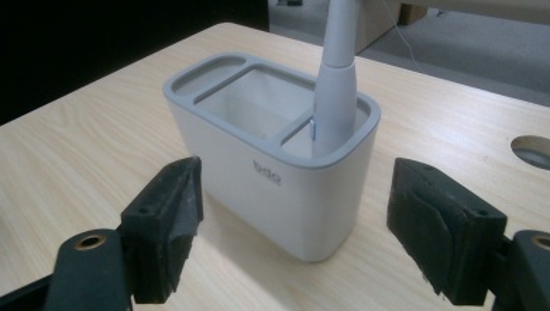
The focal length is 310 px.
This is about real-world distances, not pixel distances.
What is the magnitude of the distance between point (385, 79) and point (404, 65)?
1261mm

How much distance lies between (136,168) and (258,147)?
20.9cm

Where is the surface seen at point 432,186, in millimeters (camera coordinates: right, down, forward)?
(40, 8, 79)

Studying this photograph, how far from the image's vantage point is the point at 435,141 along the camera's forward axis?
0.317 metres

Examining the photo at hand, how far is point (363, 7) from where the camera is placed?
4.817ft

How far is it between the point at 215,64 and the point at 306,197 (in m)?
0.139

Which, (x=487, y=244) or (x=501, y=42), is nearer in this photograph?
(x=487, y=244)

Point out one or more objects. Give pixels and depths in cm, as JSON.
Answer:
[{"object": "white holder", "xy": [251, 192], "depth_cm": 20.9}, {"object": "small grey logo", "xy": [265, 172], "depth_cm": 17.7}]

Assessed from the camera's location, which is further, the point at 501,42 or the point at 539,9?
the point at 501,42

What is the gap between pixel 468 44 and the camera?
162.3cm

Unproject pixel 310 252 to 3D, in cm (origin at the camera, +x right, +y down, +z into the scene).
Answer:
(2.6, 7.0, 22.0)

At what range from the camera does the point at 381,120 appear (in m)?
0.347

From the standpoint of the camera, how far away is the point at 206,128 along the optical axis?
7.66 inches

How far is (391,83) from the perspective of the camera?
1.300 feet

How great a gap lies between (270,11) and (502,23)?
54.20 inches

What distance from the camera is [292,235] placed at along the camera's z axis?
0.694 feet

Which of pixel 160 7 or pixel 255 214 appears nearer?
pixel 255 214

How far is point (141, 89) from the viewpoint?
1.425ft
